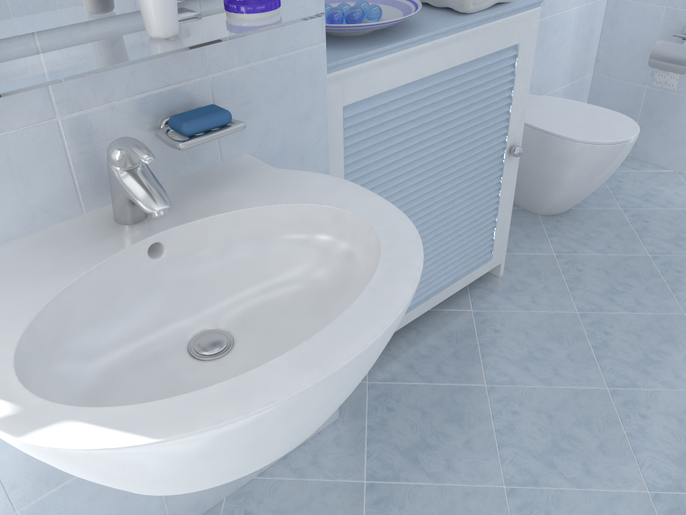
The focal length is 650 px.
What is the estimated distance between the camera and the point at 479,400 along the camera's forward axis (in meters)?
1.80

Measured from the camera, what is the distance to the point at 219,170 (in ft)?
3.66

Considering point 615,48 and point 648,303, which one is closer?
point 648,303

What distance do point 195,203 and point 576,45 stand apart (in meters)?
2.30

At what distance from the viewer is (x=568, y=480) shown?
1582mm

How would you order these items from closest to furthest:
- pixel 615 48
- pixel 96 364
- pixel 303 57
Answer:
pixel 96 364 < pixel 303 57 < pixel 615 48

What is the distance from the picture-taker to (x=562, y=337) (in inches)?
78.9

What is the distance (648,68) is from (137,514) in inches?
103

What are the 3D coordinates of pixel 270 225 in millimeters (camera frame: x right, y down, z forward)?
(-116, -52, 1040)

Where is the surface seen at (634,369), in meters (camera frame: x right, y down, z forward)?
(0.83, 0.32, 1.89)

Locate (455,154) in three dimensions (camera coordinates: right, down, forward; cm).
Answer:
(31, -28, 179)

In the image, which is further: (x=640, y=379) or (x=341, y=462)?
(x=640, y=379)

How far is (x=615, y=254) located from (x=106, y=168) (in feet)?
6.33

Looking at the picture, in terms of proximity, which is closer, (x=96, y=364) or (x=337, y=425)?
(x=96, y=364)

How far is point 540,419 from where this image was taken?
1.74 meters

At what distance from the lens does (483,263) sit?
2.15 m

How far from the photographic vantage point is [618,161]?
2349 millimetres

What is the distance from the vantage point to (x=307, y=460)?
5.39 ft

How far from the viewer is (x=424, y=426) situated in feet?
5.67

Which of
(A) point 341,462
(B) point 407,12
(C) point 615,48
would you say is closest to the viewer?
(B) point 407,12

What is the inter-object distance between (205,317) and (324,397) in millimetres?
328

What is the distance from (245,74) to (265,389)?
2.02 feet

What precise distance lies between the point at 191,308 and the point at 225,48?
43cm
